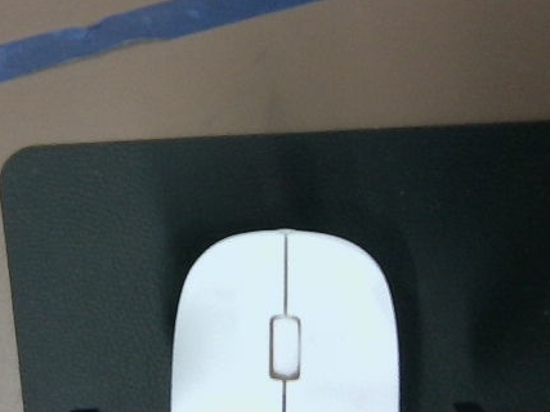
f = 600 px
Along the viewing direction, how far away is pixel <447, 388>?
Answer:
Roughly 17.4 cm from the viewpoint.
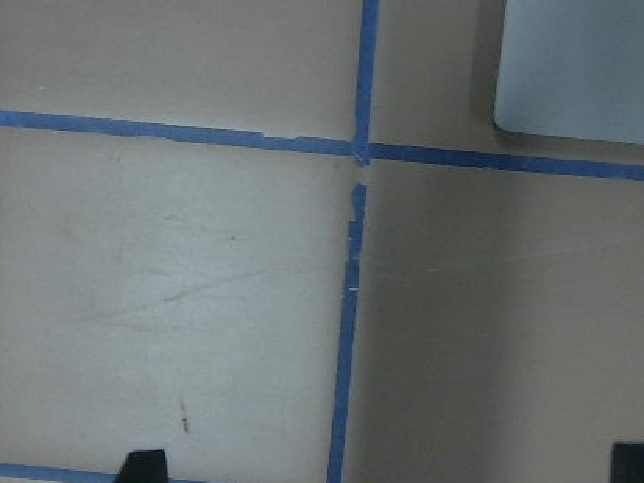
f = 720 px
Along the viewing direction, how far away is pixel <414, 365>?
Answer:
Roughly 48.5 cm from the viewpoint.
